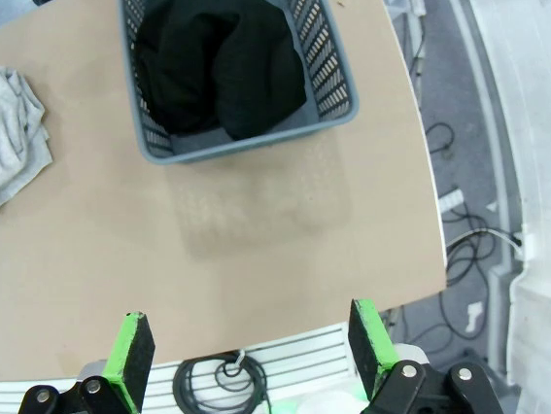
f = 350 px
Camera distance of the spot at pixel (490,152)?
=> ~142.9 cm
Can you tell how far the spot at pixel (444,105) is from the camera?
=> ~140.2 cm
i need the depth for the spot at pixel (196,51)
=> ~30.1 cm
delta depth the spot at pixel (51,381) vs the spot at pixel (340,95)?
=> ~7.2 cm
Tell me how far into the scene the spot at pixel (345,345) sits, measured from the camera.
=> ~63.1 cm
need distance the spot at pixel (345,345) to the spot at pixel (51,381)
=> ~53.3 cm
